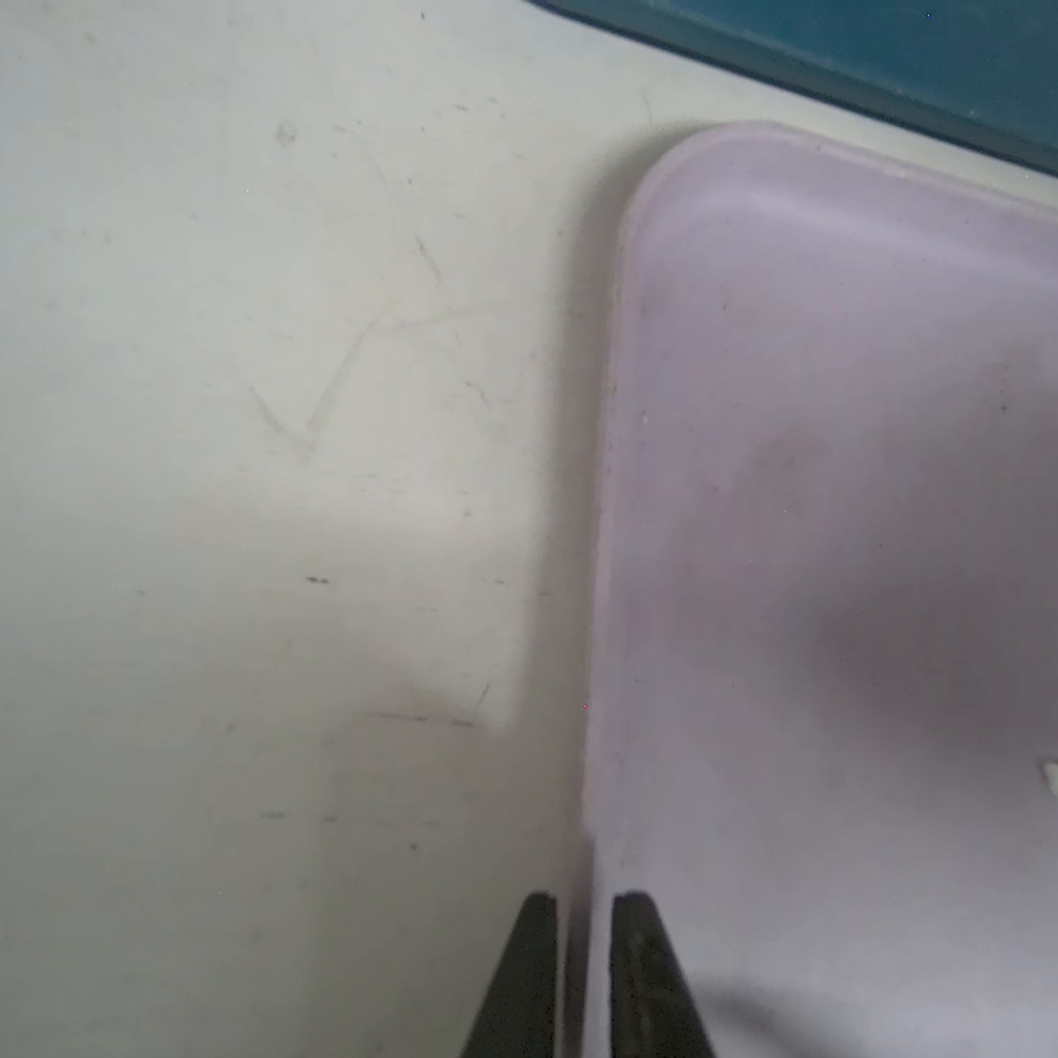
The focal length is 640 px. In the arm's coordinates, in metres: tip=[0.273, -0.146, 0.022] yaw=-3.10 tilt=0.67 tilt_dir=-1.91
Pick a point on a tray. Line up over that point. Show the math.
Tray: at (866, 396)
Spot straight below the gripper: (573, 902)
Offset right in the picture ~ 0.061 m
Offset up in the picture ~ 0.084 m
Picture right, in the arm's axes = (cos(yaw), sin(yaw)) = (cos(-3.10), sin(-3.10)) = (-0.999, -0.042)
Picture up, in the arm's axes = (-sin(yaw), cos(yaw)) = (0.042, -0.999)
Move = offset right * picture right + offset up * picture up = 0.061 * (-0.999, -0.042) + 0.084 * (0.042, -0.999) = (-0.057, -0.086) m
Goal = tip + move = (0.273, -0.146) + (-0.057, -0.086) = (0.216, -0.232) m
Length of the move = sqrt((-0.057)**2 + (-0.086)**2) = 0.103 m
Lined up to begin with (within 0.02 m)? 0.103 >= 0.02, so no
